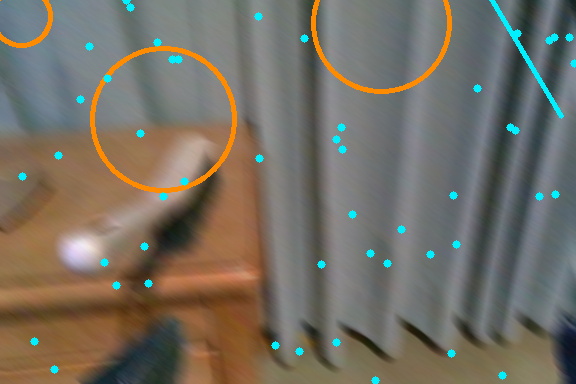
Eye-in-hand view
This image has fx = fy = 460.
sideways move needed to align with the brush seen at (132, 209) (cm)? 14.2 cm to the left
